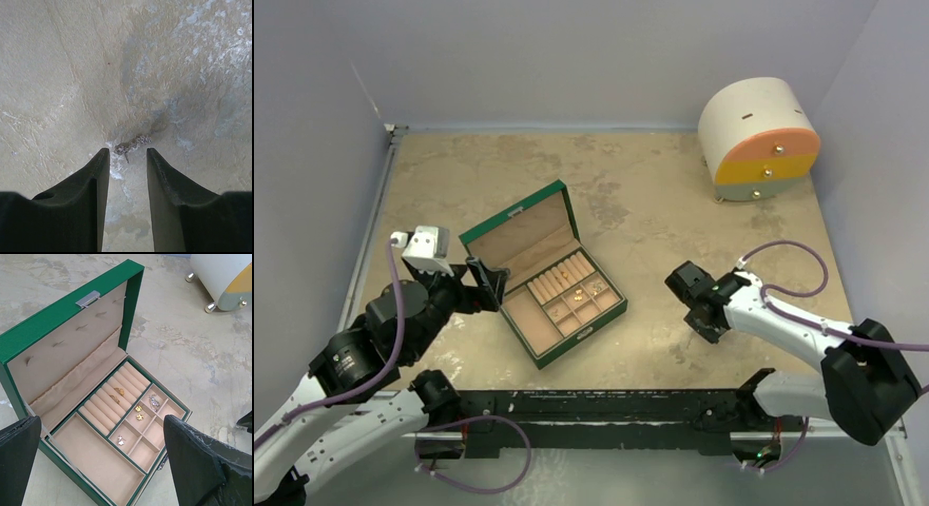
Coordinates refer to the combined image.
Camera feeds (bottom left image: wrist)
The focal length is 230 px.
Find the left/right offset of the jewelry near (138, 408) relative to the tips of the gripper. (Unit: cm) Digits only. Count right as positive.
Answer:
5.5
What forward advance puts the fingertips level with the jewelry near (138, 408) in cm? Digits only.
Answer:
16.0
